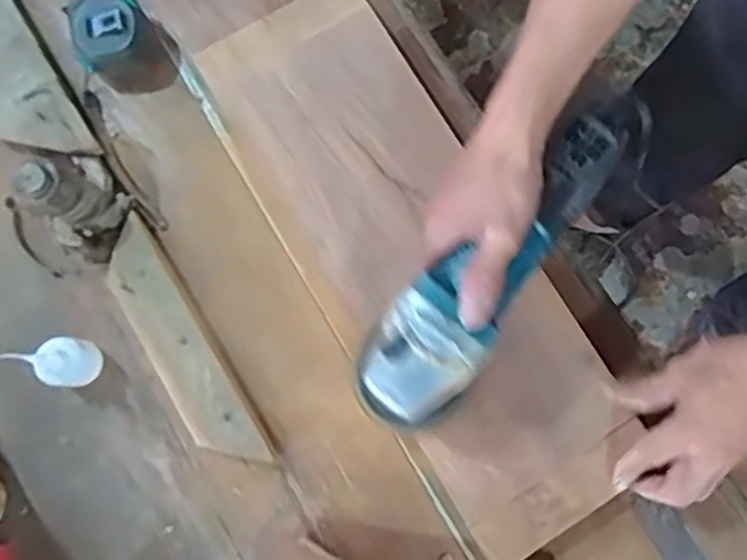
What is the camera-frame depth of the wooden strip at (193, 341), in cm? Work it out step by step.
Opposite edges: (130, 215), (269, 464)
Physical span across the view ~ 22.5 cm
Apparent span = sqrt((269 - 130)**2 + (464 - 215)**2) = 285 px
Focal length ~ 720 px
Distance = focal length * physical span / apparent span = 720 * 22.5 / 285 = 56.8 cm
